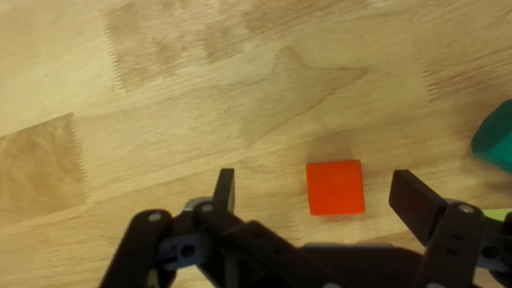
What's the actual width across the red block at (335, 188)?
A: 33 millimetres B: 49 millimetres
A

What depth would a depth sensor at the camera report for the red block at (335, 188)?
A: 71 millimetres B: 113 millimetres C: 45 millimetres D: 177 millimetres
D

